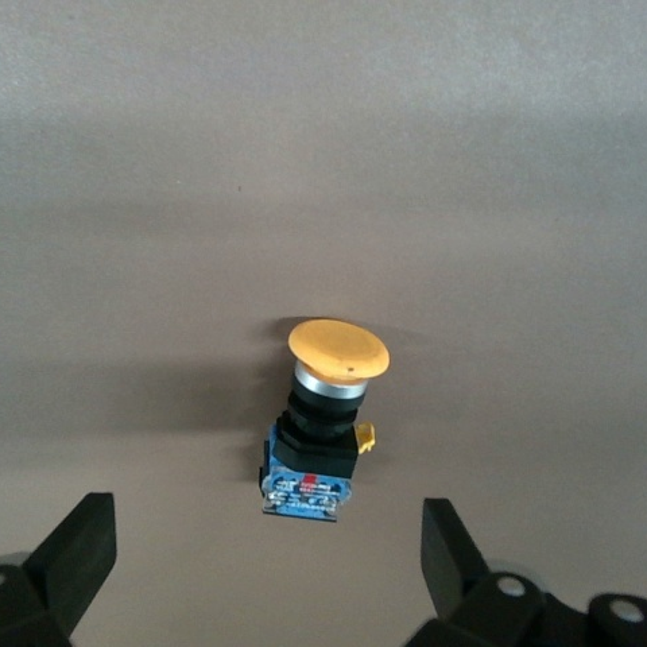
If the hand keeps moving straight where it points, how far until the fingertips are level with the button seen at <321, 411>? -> 34 millimetres.
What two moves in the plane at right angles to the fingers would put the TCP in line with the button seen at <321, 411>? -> Right 17 millimetres, up 29 millimetres.
